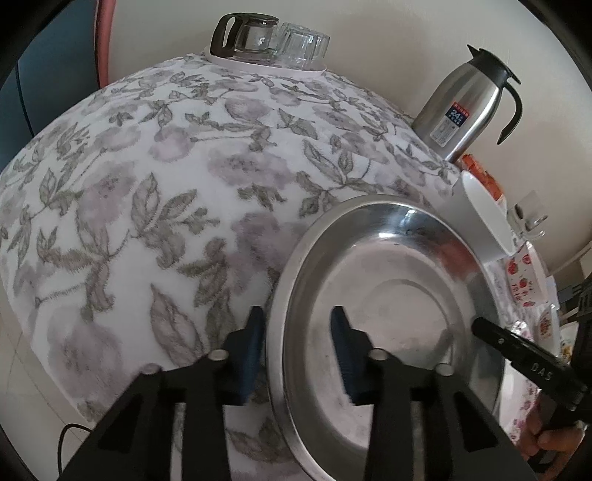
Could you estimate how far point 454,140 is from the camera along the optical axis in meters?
0.315

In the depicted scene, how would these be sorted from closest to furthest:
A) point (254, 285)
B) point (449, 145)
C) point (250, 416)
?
1. point (250, 416)
2. point (254, 285)
3. point (449, 145)

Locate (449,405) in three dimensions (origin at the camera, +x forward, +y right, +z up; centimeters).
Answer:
(4.6, 4.8, -4.7)

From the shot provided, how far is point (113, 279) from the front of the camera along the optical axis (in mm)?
110

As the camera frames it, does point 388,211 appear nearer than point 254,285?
No

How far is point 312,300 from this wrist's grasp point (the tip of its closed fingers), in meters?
0.017

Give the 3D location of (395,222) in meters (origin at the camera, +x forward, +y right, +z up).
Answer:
(0.174, 0.083, 0.027)

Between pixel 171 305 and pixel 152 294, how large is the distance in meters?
0.014

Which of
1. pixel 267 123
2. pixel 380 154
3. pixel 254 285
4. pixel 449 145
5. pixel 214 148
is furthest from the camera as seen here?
pixel 449 145

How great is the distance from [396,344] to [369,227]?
3.60 inches

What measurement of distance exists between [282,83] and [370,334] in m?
0.377

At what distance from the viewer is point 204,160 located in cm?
17.3

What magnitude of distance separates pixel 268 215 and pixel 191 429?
14.4 centimetres

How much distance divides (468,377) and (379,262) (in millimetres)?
150

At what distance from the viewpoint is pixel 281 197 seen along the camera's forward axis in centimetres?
17.7

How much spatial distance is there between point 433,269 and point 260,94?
0.999 feet

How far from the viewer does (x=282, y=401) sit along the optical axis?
0.276 feet

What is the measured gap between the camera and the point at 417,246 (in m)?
0.185

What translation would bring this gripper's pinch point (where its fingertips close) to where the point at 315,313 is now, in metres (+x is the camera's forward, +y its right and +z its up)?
(0.010, 0.013, -0.003)

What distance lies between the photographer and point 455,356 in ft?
0.511

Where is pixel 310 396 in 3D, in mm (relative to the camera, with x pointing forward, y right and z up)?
(115, 9, -83)

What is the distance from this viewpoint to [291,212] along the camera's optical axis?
0.173 metres

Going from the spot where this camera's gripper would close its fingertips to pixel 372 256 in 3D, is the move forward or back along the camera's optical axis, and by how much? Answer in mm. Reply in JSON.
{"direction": "forward", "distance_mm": 40}

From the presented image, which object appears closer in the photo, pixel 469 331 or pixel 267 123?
pixel 469 331

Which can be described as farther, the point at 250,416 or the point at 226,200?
the point at 226,200

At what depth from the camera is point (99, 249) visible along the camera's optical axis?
114 mm

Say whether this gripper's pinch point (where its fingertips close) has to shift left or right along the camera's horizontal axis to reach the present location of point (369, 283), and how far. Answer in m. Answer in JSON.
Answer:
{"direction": "right", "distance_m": 0.055}
